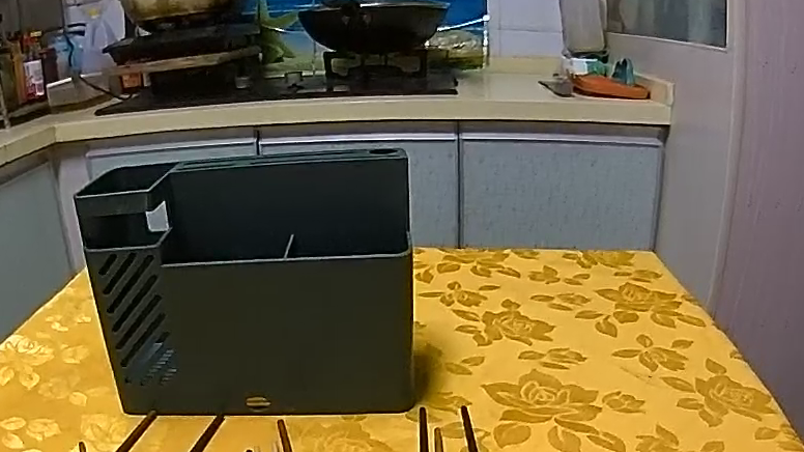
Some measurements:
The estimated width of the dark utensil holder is 20.7 cm.
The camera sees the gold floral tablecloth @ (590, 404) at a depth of 41.7 cm.
